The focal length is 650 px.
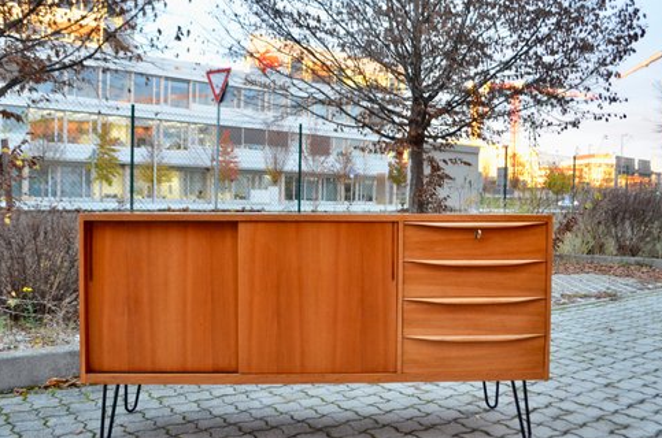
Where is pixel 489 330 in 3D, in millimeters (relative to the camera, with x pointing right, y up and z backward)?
(765, -538, -3157)

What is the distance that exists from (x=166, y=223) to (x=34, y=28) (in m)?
5.22

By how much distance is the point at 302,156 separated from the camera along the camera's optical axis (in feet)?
43.5

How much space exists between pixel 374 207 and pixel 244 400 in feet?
36.9

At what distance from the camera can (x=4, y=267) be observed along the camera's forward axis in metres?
5.40

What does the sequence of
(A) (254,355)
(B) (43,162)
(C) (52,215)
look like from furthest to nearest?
(B) (43,162) > (C) (52,215) > (A) (254,355)

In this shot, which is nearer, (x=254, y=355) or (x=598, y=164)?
(x=254, y=355)

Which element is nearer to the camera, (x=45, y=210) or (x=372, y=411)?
(x=372, y=411)

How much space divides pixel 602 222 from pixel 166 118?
8798 millimetres

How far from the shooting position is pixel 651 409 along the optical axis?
3.83 meters

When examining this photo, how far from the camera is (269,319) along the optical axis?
308 centimetres

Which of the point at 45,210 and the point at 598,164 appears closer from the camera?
the point at 45,210

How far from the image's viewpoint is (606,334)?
6.09 meters

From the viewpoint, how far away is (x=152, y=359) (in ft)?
9.96

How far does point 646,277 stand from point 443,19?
6.13 metres

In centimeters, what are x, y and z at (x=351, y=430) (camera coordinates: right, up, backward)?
(11, -111, -341)

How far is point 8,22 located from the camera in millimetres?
6805

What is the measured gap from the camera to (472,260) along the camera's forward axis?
3.15 m

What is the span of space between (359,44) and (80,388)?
5.22m

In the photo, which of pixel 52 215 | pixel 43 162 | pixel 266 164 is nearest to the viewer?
pixel 52 215

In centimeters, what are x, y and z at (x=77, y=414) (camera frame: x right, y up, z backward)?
(-139, -107, -356)

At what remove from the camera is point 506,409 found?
3814mm

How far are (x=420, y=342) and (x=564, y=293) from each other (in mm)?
6051
